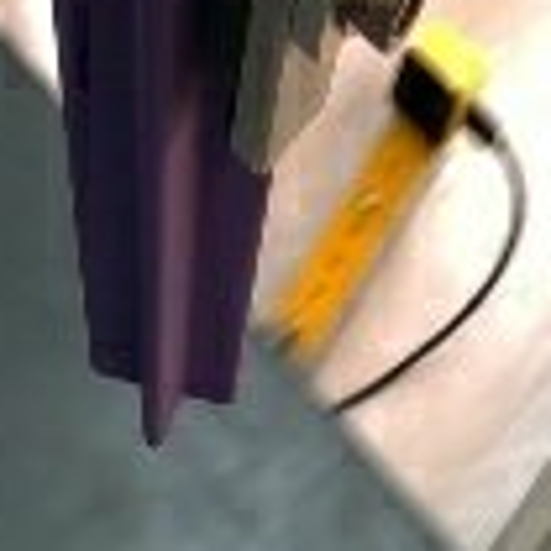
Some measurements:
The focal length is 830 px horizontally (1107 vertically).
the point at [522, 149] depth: 568 mm.
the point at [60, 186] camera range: 521 mm.
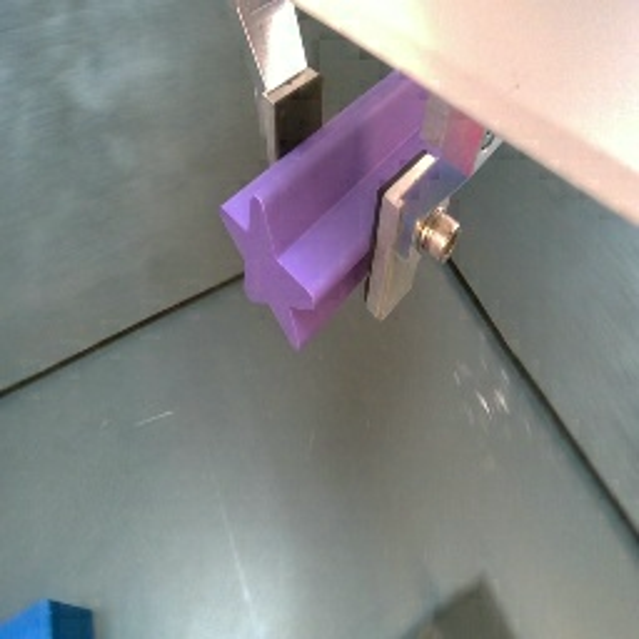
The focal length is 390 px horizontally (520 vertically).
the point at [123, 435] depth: 301 mm.
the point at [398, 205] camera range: 105 mm.
